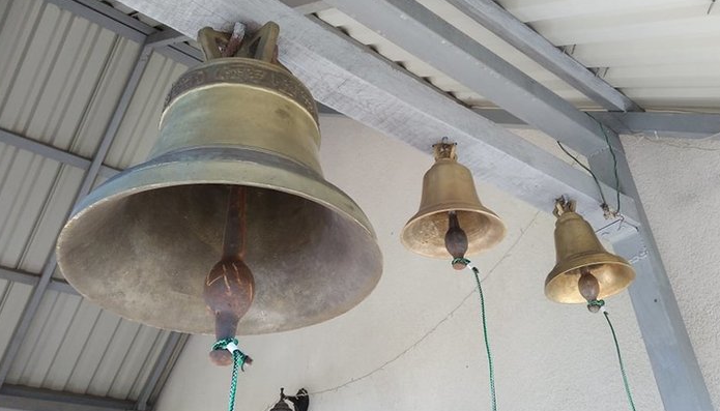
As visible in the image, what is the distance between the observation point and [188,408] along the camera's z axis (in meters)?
5.08

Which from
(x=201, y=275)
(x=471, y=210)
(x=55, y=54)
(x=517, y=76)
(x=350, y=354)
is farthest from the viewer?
(x=55, y=54)

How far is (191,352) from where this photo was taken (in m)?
5.38

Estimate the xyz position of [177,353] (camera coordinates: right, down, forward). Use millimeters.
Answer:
(-1662, 1350, 5649)

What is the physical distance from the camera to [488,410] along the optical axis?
2394mm

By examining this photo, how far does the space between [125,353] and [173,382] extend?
504mm

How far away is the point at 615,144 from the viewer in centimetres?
212

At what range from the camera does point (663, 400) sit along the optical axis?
1.66 meters

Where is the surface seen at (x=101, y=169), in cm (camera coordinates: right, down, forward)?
(-194, -27, 465)

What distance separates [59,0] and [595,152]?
3458 mm

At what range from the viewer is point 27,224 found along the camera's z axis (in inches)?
185

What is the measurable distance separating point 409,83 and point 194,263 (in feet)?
2.24

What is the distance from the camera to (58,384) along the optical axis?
551cm

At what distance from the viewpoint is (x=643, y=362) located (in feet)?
6.41

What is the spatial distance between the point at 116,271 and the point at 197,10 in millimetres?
538

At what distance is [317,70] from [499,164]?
1.89 feet

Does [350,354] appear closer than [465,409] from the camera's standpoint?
No

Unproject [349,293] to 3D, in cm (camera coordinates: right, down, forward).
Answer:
(-2, 17, 116)

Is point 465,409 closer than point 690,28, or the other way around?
point 690,28

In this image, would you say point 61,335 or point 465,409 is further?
point 61,335

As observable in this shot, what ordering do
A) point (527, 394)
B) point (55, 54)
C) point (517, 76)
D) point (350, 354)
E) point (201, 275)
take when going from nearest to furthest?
point (201, 275), point (517, 76), point (527, 394), point (350, 354), point (55, 54)

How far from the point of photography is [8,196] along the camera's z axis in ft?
14.9

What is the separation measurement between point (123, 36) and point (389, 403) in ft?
9.78
